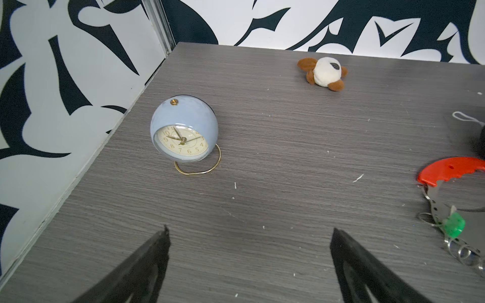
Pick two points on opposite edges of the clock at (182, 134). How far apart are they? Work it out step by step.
Physical size ≈ 8.5 cm
Edge pixels: (151, 137), (218, 132)
Size in pixels = √((218 − 151)² + (137 − 132)²) = 67 px
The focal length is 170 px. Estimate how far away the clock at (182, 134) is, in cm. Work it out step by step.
Distance from the camera = focal length × physical size / size in pixels = 170 × 8.5 / 67 = 21.6 cm
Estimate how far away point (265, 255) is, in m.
0.209
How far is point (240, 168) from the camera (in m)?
0.274
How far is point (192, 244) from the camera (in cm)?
21.7
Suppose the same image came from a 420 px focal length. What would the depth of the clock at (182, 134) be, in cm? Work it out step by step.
Distance from the camera = focal length × physical size / size in pixels = 420 × 8.5 / 67 = 53.3 cm
